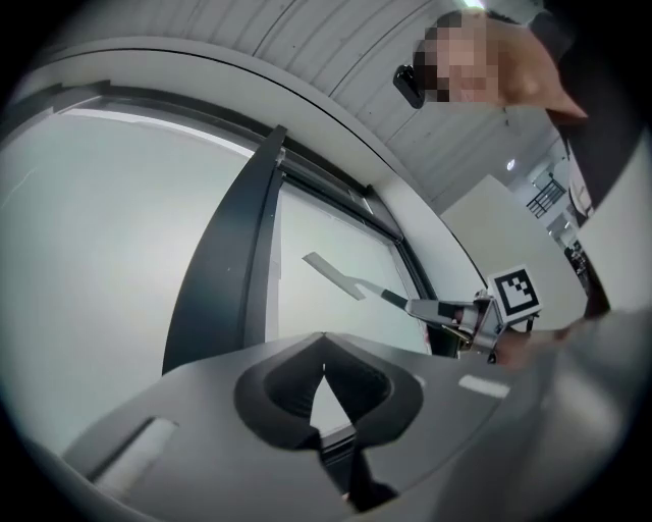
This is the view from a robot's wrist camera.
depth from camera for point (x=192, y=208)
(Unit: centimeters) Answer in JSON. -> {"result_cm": 27.1}
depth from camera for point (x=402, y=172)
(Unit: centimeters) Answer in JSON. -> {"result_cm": 132.5}
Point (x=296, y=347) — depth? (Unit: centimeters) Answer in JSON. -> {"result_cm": 8.2}
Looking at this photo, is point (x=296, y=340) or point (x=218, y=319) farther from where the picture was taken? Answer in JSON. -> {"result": "point (x=218, y=319)"}
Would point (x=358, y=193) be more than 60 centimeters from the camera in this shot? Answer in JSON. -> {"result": true}
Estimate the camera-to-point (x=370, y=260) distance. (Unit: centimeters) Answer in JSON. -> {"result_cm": 67.5}
